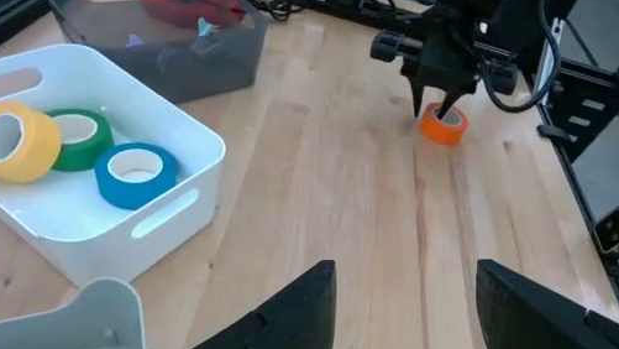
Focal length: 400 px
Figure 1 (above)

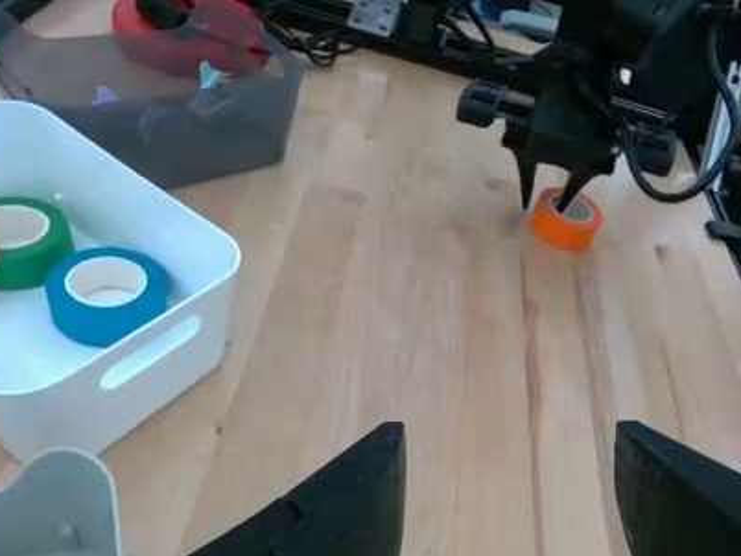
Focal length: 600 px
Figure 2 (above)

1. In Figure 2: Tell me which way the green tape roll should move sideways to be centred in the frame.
right
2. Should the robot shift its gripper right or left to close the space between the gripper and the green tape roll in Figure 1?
left
